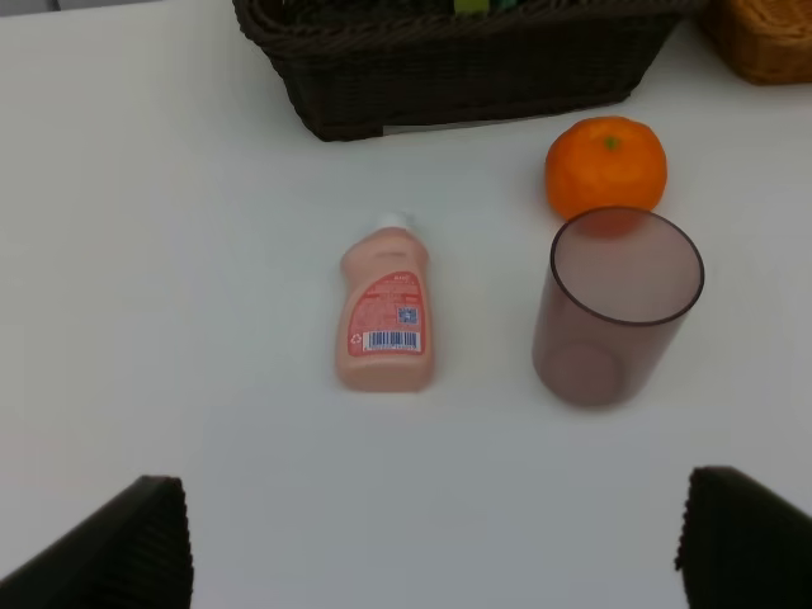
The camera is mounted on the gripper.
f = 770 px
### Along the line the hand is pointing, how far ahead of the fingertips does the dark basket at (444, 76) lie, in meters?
0.418 m

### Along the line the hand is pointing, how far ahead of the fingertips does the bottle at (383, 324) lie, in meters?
0.281 m

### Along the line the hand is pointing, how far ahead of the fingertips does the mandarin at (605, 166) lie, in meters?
0.355 m

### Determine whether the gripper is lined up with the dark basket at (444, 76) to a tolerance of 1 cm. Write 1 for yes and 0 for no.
0

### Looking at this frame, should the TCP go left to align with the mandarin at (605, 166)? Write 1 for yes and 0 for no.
0

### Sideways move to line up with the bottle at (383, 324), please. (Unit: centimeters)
left by 1.7 cm

